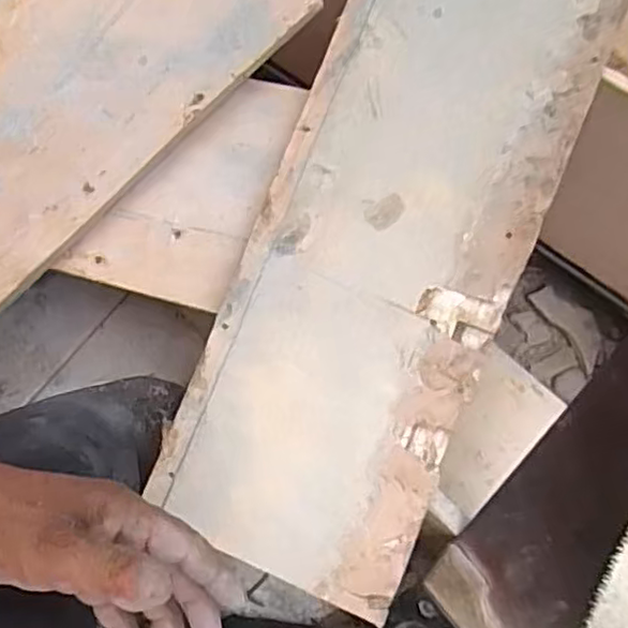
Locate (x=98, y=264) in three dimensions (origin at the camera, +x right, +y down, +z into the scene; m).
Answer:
(-0.187, -0.043, 0.565)

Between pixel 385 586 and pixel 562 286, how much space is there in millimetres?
462

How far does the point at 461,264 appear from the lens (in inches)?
21.48

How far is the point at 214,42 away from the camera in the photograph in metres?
0.55

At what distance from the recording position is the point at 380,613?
0.51 meters

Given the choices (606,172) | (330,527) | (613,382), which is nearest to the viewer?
(613,382)

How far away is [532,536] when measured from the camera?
20.28 inches

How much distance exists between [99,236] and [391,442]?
11.56 inches

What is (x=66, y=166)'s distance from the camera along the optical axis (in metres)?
0.55

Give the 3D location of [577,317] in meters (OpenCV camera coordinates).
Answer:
(0.291, 0.005, 0.836)

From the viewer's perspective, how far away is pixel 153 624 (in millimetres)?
378

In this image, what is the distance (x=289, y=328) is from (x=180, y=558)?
226mm

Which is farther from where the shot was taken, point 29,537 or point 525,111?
point 525,111

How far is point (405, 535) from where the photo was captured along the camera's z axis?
52.4 cm

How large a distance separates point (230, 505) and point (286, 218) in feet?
0.75

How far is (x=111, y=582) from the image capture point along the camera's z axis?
0.965ft

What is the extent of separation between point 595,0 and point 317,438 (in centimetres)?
39.6

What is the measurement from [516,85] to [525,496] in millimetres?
309

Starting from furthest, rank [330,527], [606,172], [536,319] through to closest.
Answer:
[536,319], [606,172], [330,527]

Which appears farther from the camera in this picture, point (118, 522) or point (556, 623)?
point (556, 623)

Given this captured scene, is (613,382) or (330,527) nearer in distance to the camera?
(613,382)

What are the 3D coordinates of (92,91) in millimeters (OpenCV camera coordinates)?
(-189, -188, 557)

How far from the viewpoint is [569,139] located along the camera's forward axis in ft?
1.82
